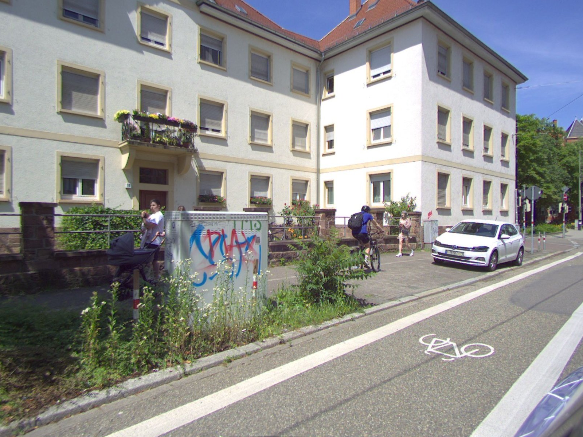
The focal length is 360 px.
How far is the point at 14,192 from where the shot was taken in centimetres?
1089

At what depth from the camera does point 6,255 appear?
6.10 m

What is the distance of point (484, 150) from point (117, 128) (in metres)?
18.8

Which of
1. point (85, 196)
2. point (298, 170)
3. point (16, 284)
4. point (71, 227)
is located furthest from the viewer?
point (298, 170)

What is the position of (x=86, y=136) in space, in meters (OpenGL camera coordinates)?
(-7.26, 2.80, -12.30)

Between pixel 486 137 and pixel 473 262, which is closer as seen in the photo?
pixel 473 262

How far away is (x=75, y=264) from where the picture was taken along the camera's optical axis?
6885 mm

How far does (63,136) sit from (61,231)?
5.21 metres

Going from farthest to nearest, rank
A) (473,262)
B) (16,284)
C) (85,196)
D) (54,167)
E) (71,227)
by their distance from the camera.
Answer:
(85,196) > (54,167) > (473,262) > (71,227) > (16,284)

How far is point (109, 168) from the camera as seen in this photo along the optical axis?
12.8 m

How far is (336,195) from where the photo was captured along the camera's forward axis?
64.6 ft

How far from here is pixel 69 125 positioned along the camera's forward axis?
11.9 meters

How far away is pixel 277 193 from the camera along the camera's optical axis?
1835cm

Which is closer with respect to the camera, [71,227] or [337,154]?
[71,227]

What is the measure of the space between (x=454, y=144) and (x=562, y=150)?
52142 millimetres

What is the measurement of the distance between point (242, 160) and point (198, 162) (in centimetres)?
236

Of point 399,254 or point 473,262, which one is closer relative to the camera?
point 473,262

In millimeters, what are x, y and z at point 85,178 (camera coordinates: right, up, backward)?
(-7345, 1372, -12417)

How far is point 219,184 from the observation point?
16.2 metres

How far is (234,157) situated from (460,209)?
11496mm

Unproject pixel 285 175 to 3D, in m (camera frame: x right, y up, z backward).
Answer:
(-0.32, 2.14, -18.76)

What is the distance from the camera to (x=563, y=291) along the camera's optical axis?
25.1ft

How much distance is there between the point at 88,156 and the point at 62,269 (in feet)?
23.1
